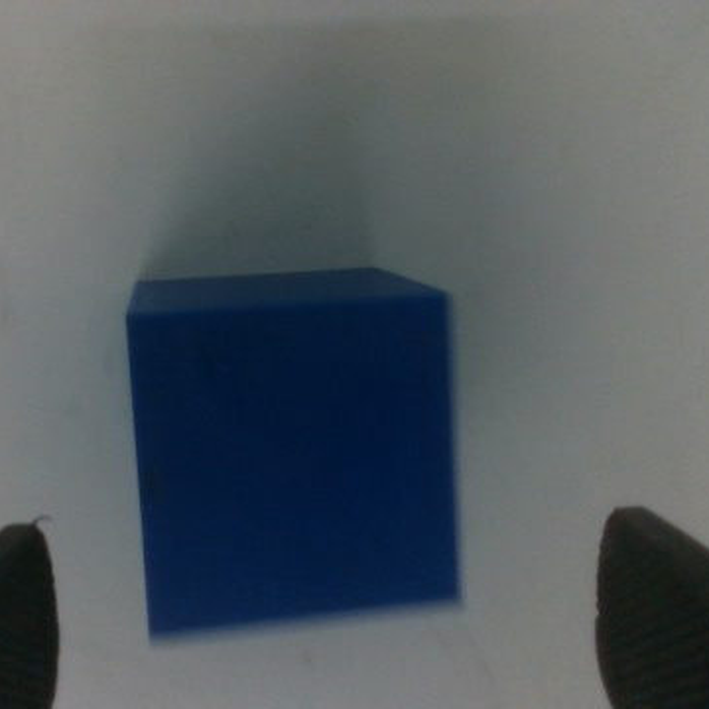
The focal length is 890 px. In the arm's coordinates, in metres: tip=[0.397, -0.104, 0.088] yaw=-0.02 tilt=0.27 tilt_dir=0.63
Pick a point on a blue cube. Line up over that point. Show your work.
Blue cube: at (296, 453)
Where the gripper would land: (291, 528)
Error right in the picture ≈ 0.001 m
Error up in the picture ≈ 0.012 m
Picture right, in the arm's axes = (cos(yaw), sin(yaw)) = (cos(-0.02), sin(-0.02)) = (1.000, -0.020)
Picture up, in the arm's axes = (-sin(yaw), cos(yaw)) = (0.020, 1.000)
Move = error right * picture right + error up * picture up = 0.001 * (1.000, -0.020) + 0.012 * (0.020, 1.000) = (0.001, 0.012) m
Target = tip + move = (0.397, -0.104) + (0.001, 0.012) = (0.398, -0.092) m
Length of the move = sqrt(0.001^2 + 0.012^2) = 0.012 m
Lined up already (within 0.02 m)? 0.012 < 0.02, so yes
